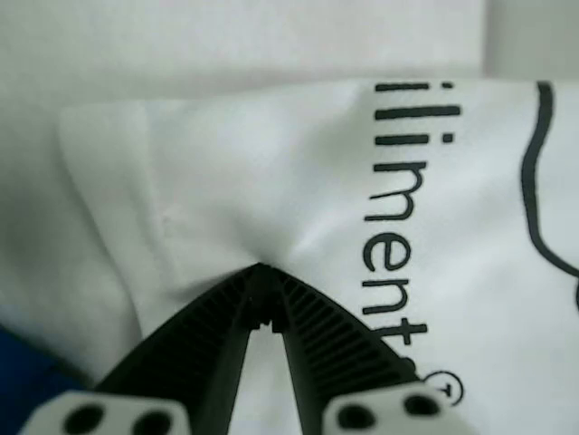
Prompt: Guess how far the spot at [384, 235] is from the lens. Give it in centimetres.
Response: I'd say 14.1 centimetres.

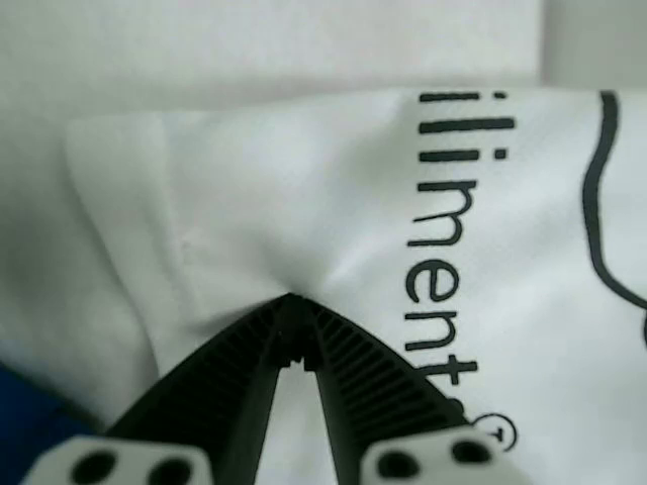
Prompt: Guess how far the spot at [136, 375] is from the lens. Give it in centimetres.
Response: I'd say 13.9 centimetres.

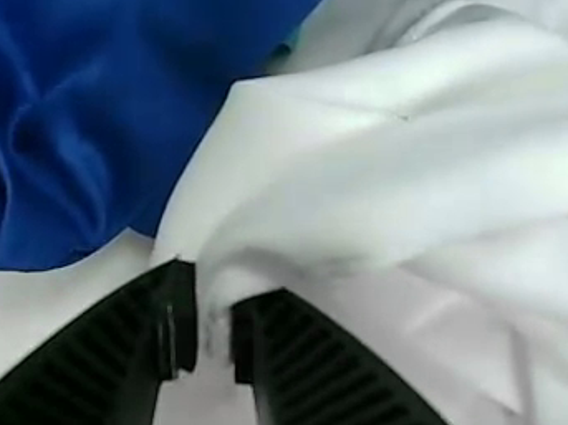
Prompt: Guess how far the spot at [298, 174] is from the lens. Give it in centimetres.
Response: I'd say 14.5 centimetres.

